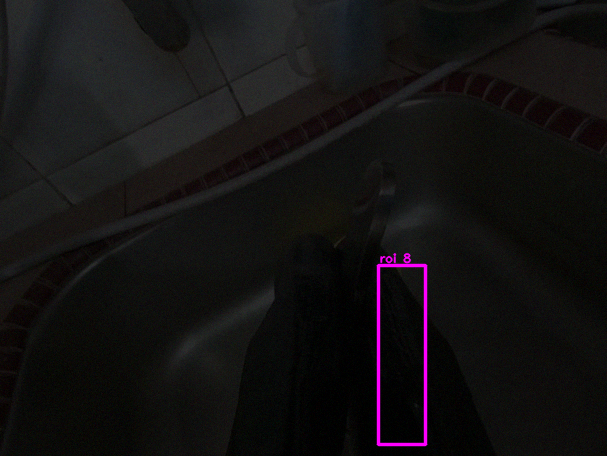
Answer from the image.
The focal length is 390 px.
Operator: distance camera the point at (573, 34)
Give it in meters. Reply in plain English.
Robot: 0.310 meters, roughly.
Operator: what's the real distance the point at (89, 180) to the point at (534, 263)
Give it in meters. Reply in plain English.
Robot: Best guess: 0.406 meters.
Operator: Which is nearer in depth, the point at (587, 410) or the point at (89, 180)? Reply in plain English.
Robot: The point at (587, 410) is closest.
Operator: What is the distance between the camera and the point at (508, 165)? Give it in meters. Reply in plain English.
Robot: Roughly 0.292 meters.
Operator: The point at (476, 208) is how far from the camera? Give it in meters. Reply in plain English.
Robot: Around 0.352 meters.
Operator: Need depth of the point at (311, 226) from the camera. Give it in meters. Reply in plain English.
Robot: Looks like 0.370 meters.
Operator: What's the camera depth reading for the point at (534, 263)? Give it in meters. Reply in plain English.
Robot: It's roughly 0.317 meters from the lens.
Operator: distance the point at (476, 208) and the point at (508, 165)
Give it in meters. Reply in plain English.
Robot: I get 0.067 meters.
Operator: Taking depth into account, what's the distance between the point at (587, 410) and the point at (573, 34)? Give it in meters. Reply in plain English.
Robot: Roughly 0.290 meters in a straight line.
